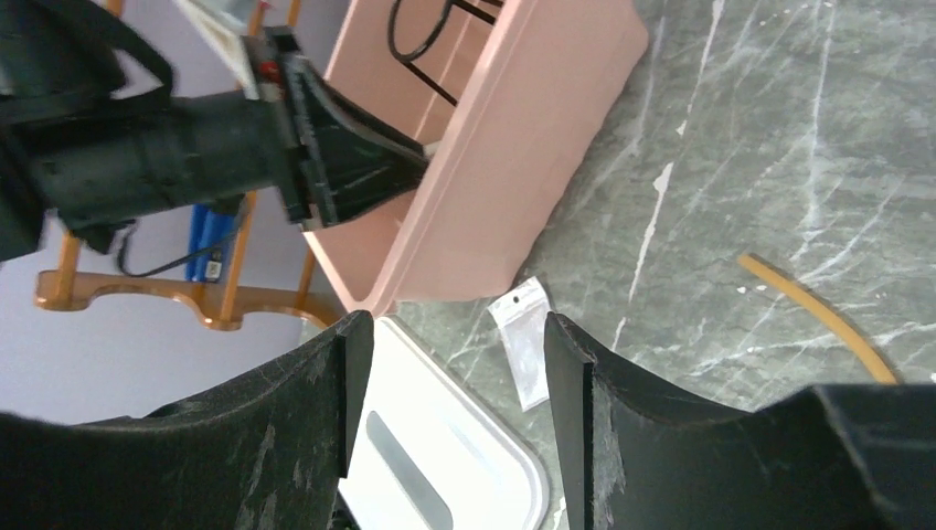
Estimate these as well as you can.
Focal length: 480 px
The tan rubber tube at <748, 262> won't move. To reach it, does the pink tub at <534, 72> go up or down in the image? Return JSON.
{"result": "down"}

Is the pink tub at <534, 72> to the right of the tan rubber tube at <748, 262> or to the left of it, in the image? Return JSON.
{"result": "left"}

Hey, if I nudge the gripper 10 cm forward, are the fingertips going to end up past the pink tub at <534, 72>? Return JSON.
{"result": false}

